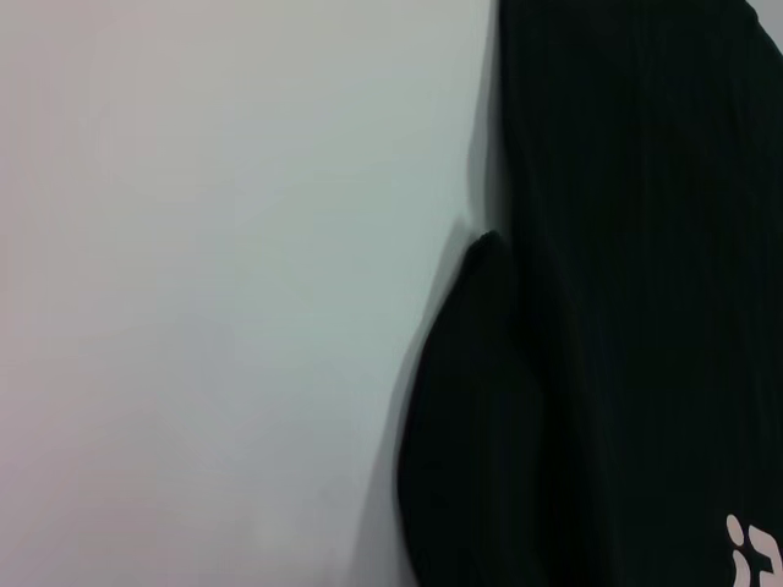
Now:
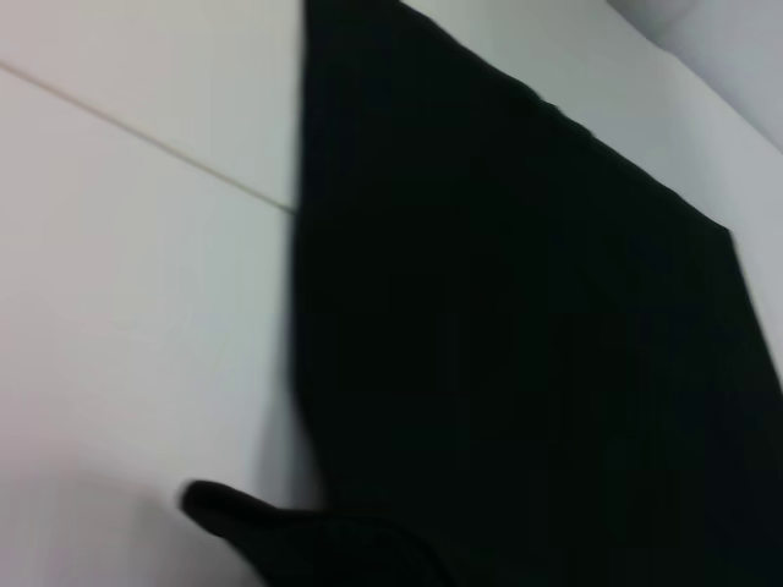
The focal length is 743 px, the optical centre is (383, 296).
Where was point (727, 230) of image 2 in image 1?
out of view
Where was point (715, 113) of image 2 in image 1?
out of view
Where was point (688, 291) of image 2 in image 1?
out of view
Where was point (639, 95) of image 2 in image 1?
out of view
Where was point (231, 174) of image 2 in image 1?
out of view
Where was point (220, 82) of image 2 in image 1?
out of view
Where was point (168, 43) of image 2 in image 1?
out of view
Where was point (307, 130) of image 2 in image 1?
out of view
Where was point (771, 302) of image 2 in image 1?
out of view
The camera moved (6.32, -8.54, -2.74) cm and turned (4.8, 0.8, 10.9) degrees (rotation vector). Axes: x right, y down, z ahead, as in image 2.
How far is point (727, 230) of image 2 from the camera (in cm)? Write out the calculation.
Match in image 1: out of view, so can't triangulate
Estimated depth ~ 75.4 cm
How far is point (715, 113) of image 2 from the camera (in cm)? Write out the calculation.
Match in image 1: out of view, so can't triangulate
Estimated depth ~ 93.5 cm
